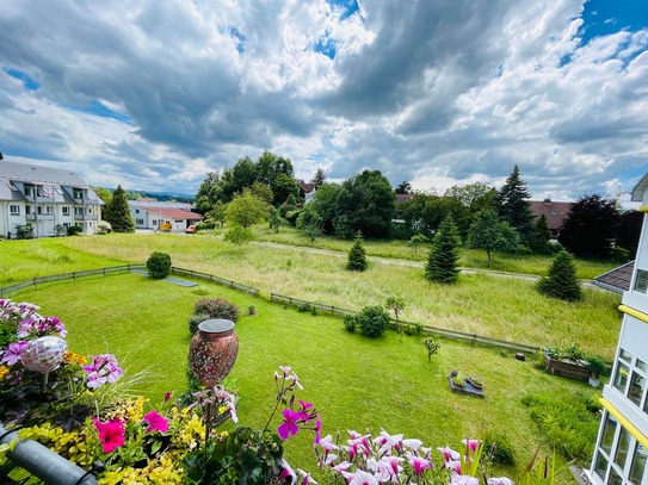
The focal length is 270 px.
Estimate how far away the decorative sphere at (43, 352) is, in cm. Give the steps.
Endpoints: (21, 354), (66, 354)
Real span ≈ 32.8 cm
Span in the image = 66 - 21 = 45 px
Depth = focal length × real span / span in the image = 270 × 32.8 / 45 = 196.8 cm
